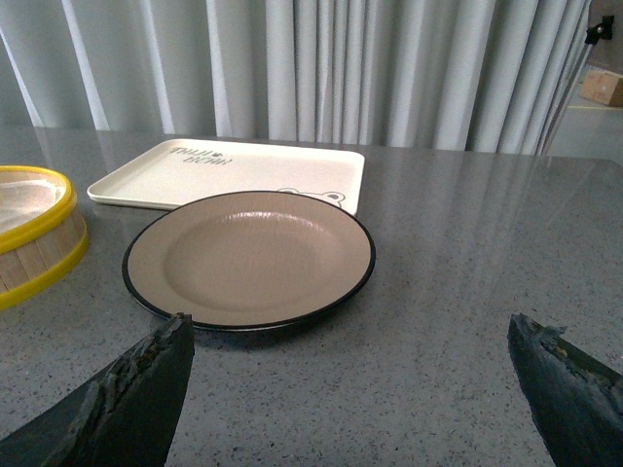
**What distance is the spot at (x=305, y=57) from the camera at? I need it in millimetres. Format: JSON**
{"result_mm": 686}

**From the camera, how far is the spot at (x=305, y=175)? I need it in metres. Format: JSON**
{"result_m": 0.622}

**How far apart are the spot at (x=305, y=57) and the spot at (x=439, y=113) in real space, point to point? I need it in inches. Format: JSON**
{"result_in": 11.1}

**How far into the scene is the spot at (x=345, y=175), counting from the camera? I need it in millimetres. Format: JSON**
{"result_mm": 624}

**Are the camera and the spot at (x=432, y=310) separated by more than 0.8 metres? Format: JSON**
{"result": false}

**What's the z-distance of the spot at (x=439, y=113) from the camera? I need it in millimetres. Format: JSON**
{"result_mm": 756}

